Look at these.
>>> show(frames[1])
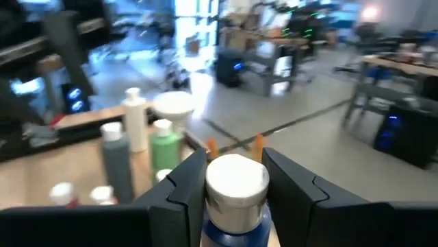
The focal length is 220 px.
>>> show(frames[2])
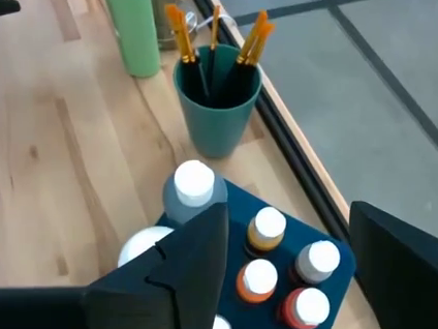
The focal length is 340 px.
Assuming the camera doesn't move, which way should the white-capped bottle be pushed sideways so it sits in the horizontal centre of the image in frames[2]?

left

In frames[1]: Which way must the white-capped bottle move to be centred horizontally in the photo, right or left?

right

